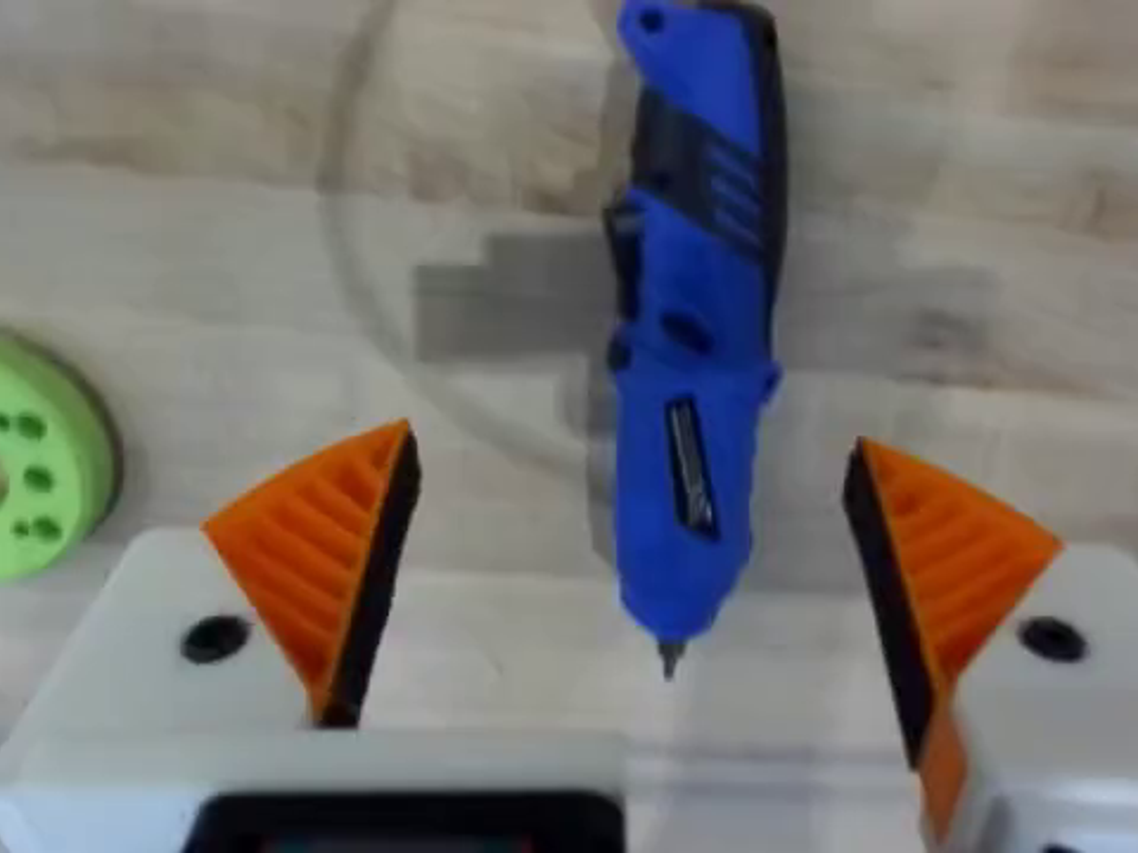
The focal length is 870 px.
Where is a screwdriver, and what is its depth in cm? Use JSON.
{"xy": [686, 356], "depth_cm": 25.8}
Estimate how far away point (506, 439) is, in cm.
31.0
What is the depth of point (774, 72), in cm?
23.9
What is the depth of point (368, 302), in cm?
28.9
